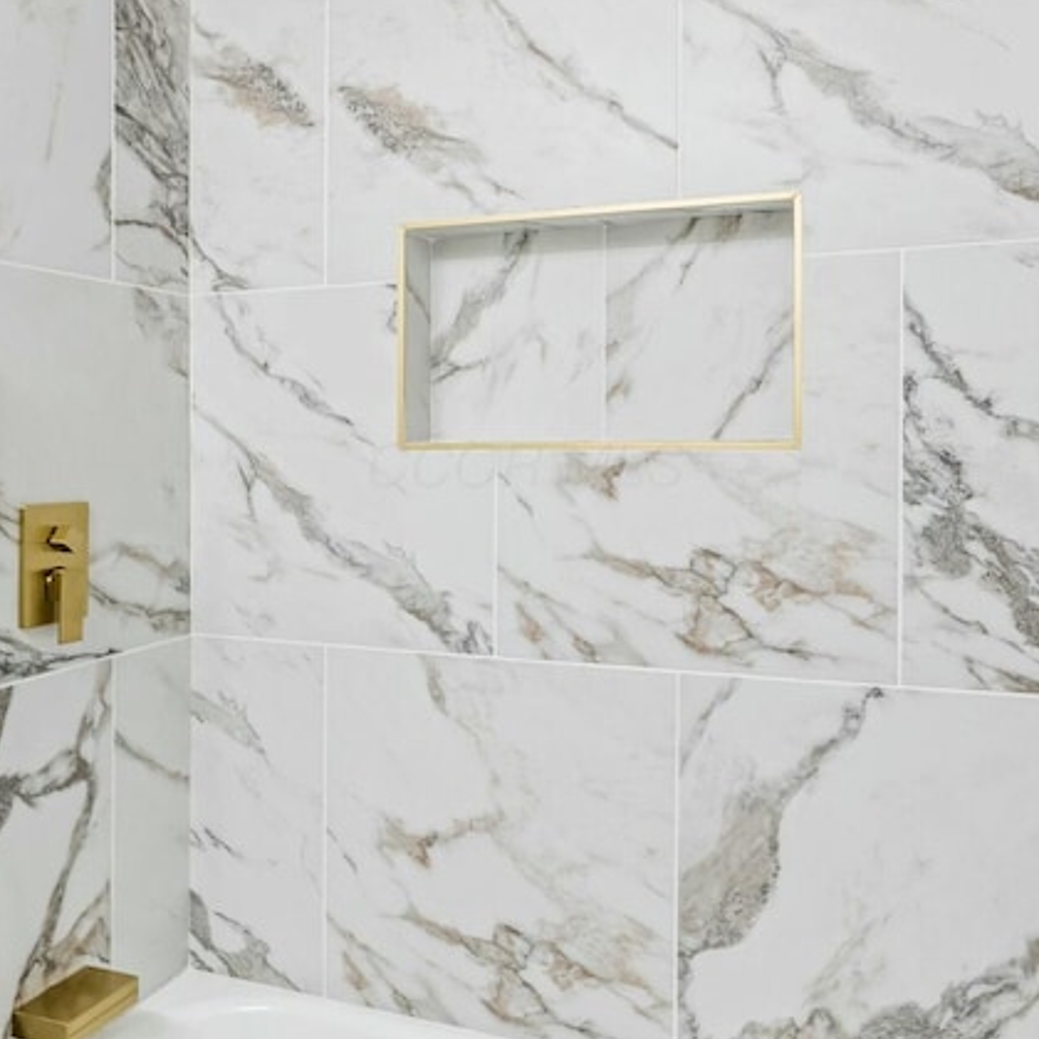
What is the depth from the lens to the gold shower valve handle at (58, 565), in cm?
171.9
